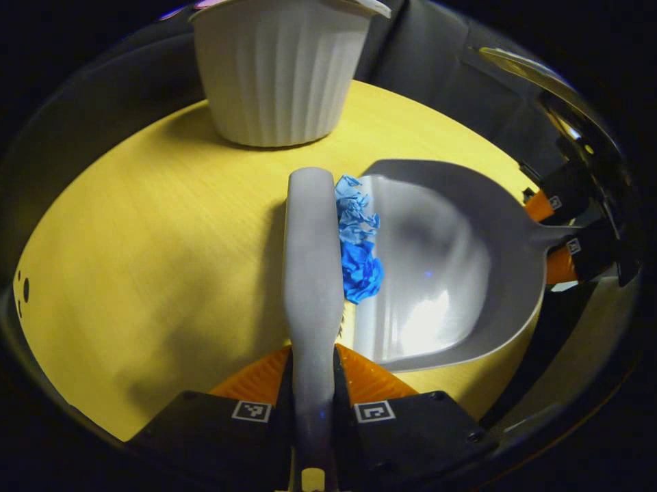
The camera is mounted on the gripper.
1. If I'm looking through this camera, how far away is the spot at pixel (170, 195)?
Roughly 17.6 cm.
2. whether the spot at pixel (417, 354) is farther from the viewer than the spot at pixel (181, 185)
No.
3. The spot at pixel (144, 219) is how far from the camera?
Roughly 16.0 cm.
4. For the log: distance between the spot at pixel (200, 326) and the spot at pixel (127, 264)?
Roughly 10.2 cm.
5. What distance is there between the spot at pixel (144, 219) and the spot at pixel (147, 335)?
Roughly 12.7 cm.
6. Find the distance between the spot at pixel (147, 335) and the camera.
Roughly 11.7 cm.
